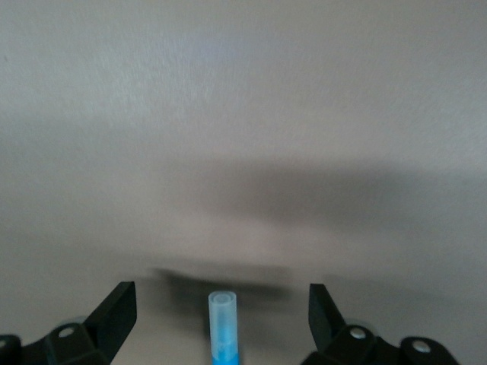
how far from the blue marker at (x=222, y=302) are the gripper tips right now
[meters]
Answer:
0.006 m
